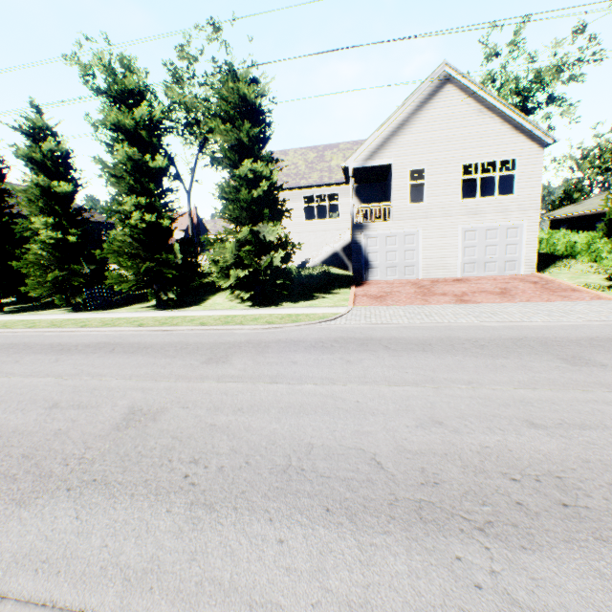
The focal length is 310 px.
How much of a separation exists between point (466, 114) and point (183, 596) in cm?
2121

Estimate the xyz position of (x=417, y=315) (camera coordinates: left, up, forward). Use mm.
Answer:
(-4019, -328, 11039)

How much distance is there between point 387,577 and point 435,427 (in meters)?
2.28

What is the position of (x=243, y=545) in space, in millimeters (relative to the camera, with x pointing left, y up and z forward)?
(567, -2170, 2771)

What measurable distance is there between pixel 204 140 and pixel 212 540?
40.4 metres

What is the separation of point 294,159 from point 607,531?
2836cm

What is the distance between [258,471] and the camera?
12.1 ft

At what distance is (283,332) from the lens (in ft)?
32.9

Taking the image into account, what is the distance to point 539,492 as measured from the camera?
313 centimetres

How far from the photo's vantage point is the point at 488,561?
2500mm

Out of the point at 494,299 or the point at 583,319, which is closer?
the point at 583,319

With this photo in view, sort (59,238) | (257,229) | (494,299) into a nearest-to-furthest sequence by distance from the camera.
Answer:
(494,299) → (257,229) → (59,238)

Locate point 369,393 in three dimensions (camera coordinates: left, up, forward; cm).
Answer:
(-113, -156, 546)

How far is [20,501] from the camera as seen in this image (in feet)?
11.3

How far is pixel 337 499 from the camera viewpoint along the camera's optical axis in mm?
3209

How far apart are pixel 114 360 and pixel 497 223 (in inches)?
758

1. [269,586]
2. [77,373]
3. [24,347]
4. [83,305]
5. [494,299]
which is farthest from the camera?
[83,305]

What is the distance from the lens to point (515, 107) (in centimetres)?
2991

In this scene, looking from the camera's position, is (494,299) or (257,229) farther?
(257,229)

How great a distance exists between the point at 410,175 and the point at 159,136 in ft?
51.2

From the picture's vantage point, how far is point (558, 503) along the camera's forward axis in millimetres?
2996

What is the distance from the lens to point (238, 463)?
386 cm

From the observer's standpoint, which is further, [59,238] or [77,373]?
[59,238]
